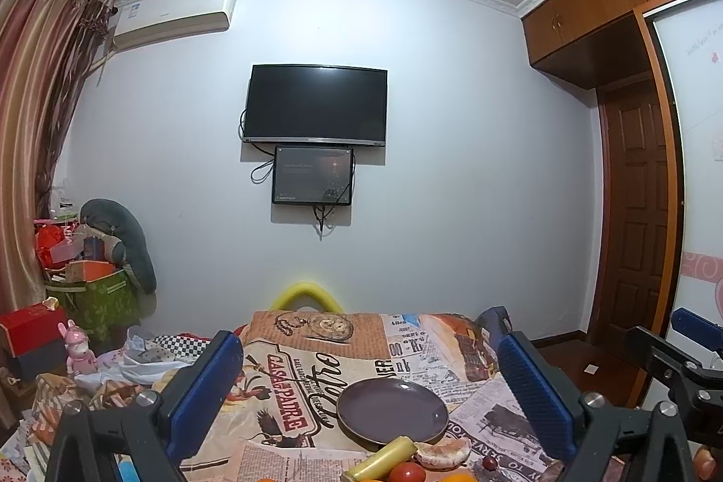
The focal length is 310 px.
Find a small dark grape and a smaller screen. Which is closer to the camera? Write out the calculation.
Small dark grape: at (490, 462), depth ~ 35.2 cm
Smaller screen: at (313, 175), depth ~ 144.3 cm
Compare the depths: 35.2 < 144.3
Closer to the camera: small dark grape
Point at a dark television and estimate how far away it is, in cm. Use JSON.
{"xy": [316, 106], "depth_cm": 141.1}
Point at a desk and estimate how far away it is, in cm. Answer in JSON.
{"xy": [290, 467], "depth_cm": 33.5}
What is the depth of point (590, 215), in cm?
190.0
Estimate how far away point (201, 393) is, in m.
0.077
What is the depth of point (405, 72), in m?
1.536
